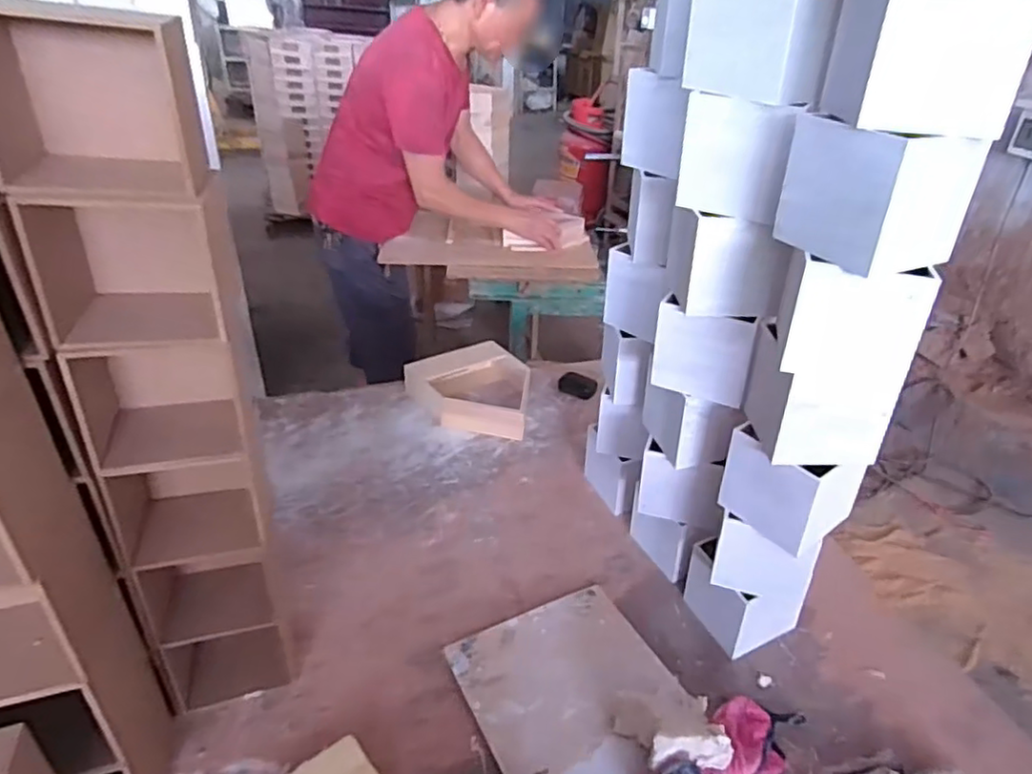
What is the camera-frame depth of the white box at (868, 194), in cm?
55.2
